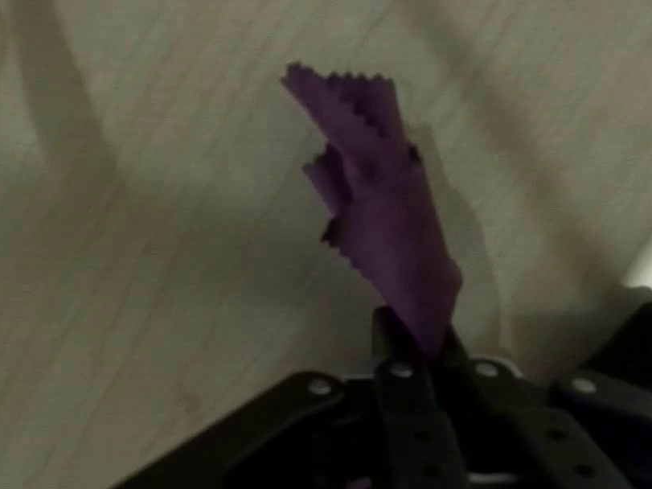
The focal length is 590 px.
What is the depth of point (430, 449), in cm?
9.5
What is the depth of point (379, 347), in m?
0.147
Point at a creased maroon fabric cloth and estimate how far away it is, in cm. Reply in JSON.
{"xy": [367, 178], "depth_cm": 14.1}
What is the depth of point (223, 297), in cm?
16.6
